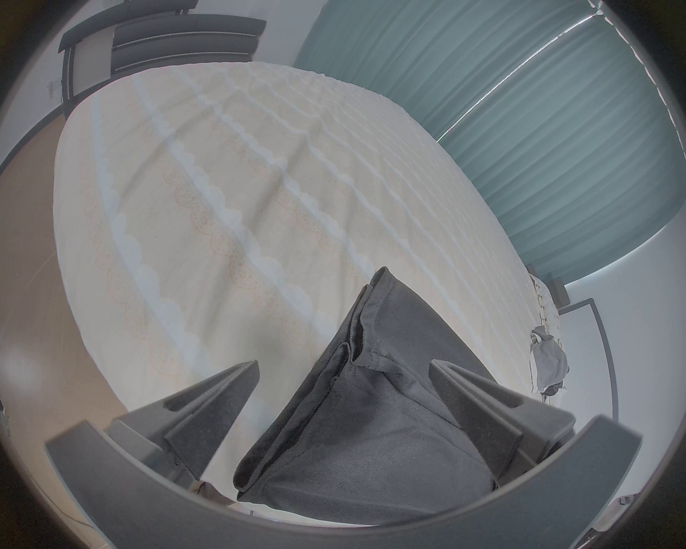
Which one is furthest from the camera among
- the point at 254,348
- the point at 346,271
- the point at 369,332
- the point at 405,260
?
the point at 405,260

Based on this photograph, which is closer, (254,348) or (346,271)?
(254,348)

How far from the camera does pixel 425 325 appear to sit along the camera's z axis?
17.4cm

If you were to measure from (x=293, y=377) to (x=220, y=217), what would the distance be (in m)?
0.128

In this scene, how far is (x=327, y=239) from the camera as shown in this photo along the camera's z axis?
0.559ft

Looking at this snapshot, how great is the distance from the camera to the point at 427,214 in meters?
0.306

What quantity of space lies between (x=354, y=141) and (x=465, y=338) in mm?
366

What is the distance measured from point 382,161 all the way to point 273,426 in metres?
0.385

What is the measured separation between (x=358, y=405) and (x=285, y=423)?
4.8cm

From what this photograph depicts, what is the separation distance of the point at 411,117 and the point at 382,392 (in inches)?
52.02

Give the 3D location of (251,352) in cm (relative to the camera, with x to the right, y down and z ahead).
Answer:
(-5.8, 4.9, 10.5)

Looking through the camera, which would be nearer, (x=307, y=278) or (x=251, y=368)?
(x=251, y=368)

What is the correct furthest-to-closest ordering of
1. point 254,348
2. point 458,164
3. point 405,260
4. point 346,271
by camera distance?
point 458,164
point 405,260
point 346,271
point 254,348

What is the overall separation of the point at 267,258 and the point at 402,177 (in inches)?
11.95

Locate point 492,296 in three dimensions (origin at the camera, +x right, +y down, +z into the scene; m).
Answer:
(0.339, 0.050, 0.346)

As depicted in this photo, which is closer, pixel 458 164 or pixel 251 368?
pixel 251 368

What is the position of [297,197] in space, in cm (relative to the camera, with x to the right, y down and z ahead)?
(-4.3, -7.5, 16.9)

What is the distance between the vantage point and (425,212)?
30.3 centimetres

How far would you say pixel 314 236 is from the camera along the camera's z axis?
0.164 metres

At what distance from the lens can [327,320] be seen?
14.0 cm

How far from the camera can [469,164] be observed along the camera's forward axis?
3.661ft

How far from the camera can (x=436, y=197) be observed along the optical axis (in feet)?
1.238

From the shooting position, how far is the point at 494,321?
1.011 ft
